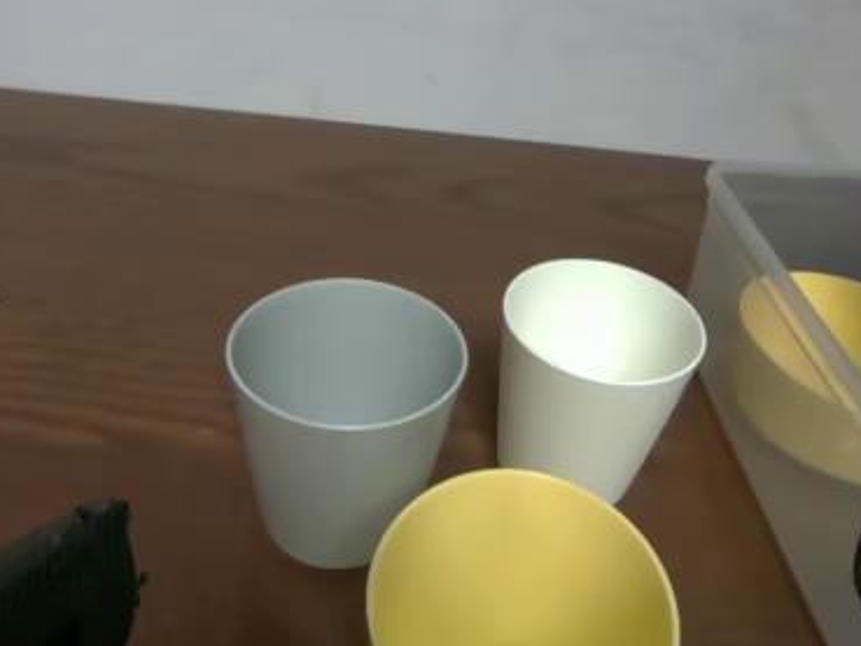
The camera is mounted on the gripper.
Q: Can you confirm the yellow cup seen at <519, 591> lies to the right of the end effector?
A: yes
Q: Report fingertip-to-white cup seen at <603, 336> range.
A: 23.3cm
Q: What distance along the pointing axis separates the jaws from the yellow cup seen at <519, 591>?
A: 9.0cm
